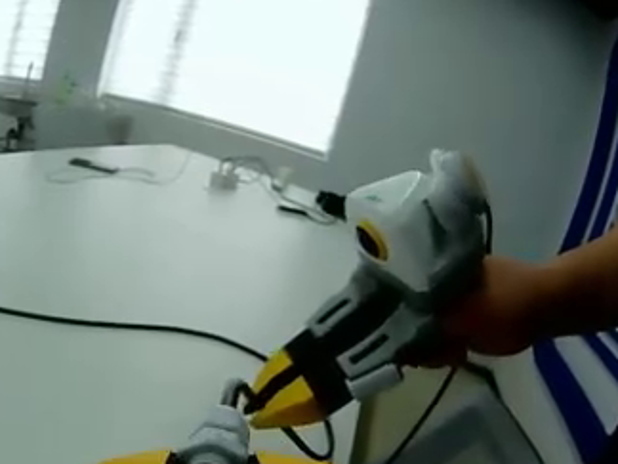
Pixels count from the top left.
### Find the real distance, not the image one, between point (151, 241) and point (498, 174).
2033 millimetres

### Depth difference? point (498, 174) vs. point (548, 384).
446 millimetres

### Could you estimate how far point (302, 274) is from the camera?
890 millimetres

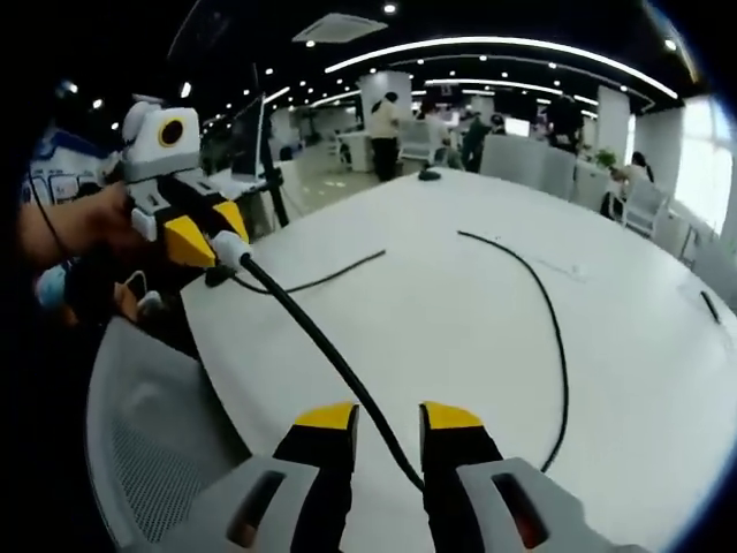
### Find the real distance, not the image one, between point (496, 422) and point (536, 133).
3866 millimetres

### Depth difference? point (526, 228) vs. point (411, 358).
259 millimetres

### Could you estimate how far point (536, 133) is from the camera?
2438 millimetres

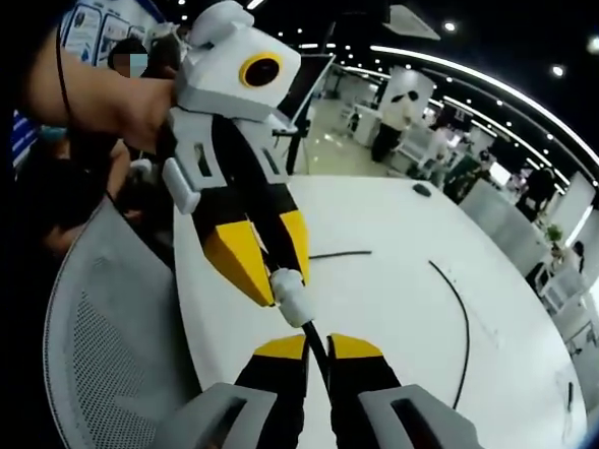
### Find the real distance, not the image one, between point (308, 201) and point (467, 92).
6376 millimetres

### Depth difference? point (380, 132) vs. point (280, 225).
3177 millimetres

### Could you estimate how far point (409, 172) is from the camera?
2941 millimetres

